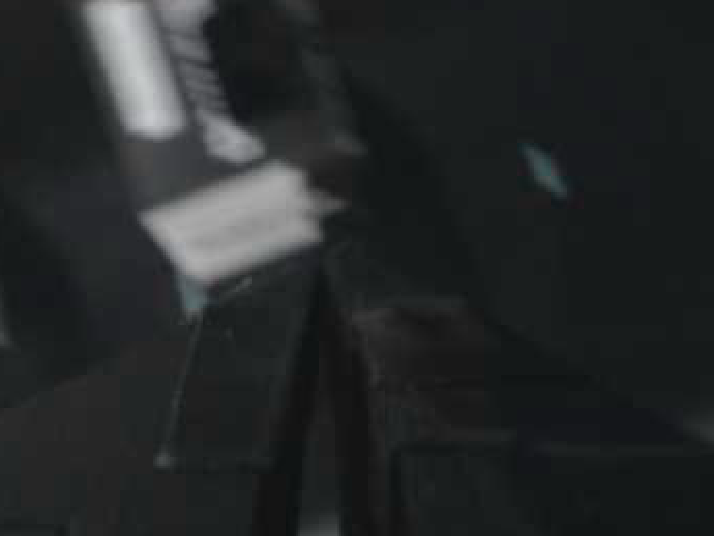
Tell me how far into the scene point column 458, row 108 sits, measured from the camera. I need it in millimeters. 353 millimeters
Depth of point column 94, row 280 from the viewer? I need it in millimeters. 347 millimeters
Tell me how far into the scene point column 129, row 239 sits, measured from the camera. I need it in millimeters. 351 millimeters
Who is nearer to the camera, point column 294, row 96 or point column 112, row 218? point column 294, row 96
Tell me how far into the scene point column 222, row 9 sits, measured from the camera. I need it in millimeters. 308 millimeters
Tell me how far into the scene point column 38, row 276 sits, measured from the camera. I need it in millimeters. 348 millimeters
